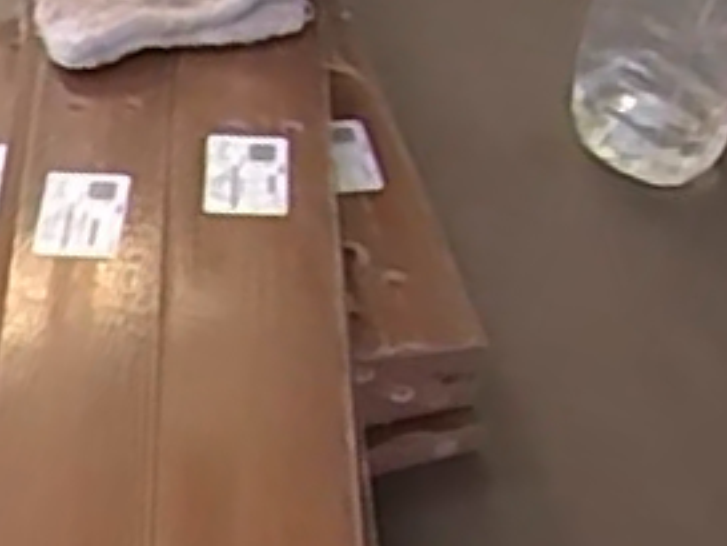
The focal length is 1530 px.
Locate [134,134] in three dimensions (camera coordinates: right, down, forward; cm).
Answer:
(-11.5, -7.0, 77.3)

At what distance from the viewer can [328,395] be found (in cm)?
66.1

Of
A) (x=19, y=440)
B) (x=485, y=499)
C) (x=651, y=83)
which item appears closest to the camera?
(x=19, y=440)

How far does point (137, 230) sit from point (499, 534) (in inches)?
8.94

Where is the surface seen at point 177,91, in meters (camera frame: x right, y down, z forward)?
(-0.097, -0.093, 0.796)

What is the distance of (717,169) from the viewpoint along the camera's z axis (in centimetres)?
96.1

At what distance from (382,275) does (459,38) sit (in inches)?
17.28

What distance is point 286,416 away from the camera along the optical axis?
647mm

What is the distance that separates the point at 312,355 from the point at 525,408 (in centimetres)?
17.5

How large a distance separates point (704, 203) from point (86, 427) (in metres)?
0.473

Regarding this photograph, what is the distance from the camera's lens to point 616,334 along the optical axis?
896 mm

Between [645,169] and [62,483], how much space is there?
0.457m

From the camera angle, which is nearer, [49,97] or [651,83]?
[49,97]

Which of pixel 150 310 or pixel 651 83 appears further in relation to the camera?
pixel 651 83

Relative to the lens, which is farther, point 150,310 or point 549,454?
point 549,454

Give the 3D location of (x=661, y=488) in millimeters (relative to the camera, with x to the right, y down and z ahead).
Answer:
(143, 104, 738)

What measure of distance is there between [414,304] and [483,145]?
1.117ft

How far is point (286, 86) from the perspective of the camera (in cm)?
82.2

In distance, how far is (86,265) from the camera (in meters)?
0.714

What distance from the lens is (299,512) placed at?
60.7cm

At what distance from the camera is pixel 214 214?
0.741m

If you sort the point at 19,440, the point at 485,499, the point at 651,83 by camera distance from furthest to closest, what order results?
the point at 651,83 > the point at 485,499 > the point at 19,440

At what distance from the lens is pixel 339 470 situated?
0.633 metres
